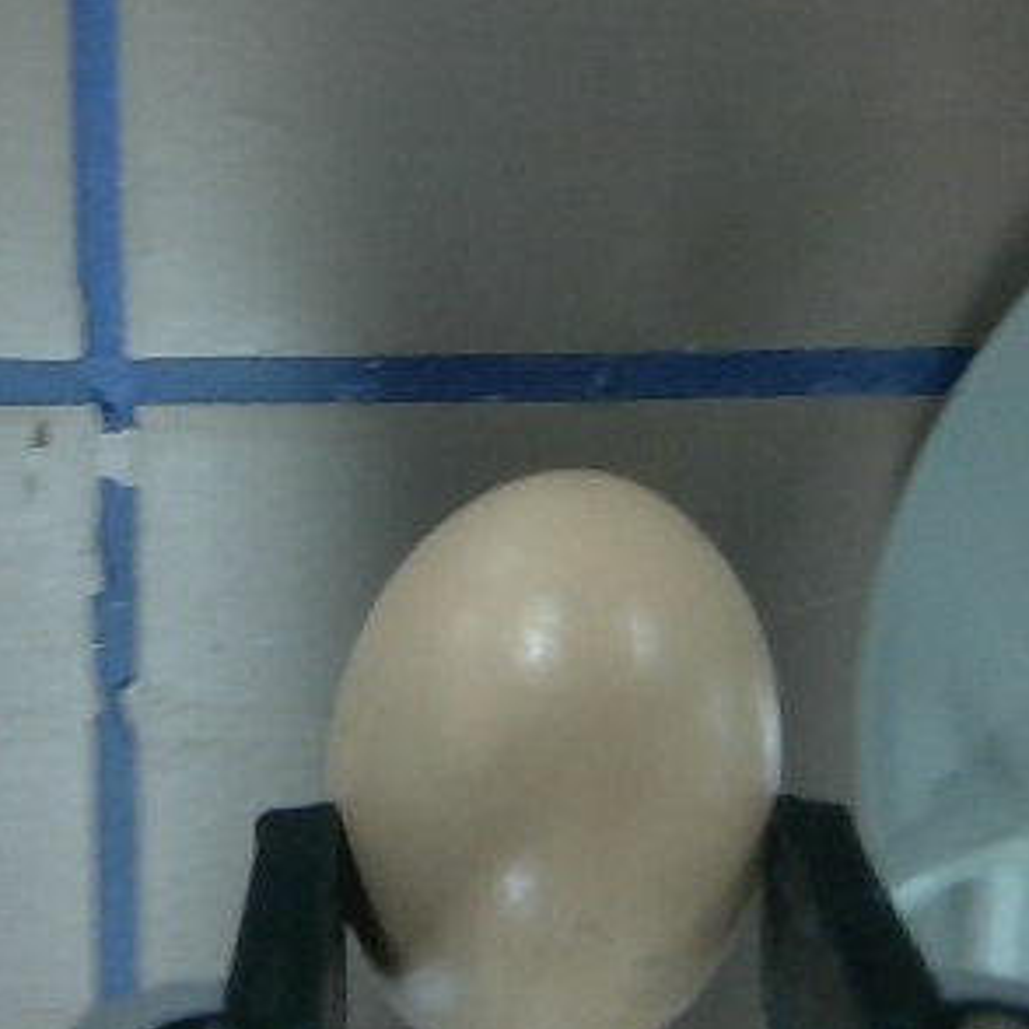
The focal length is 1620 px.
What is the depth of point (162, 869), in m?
0.36
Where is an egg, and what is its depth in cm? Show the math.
Location: (558, 698)
Endpoints: (343, 819), (778, 725)
Apparent span = √((778 - 343)² + (819 - 725)²) = 445 px
Actual span ≈ 4.2 cm
Distance from the camera = focal length · actual span / apparent span = 1620 · 4.2 / 445 = 15.3 cm
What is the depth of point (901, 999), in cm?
12.0
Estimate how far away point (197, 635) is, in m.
0.35
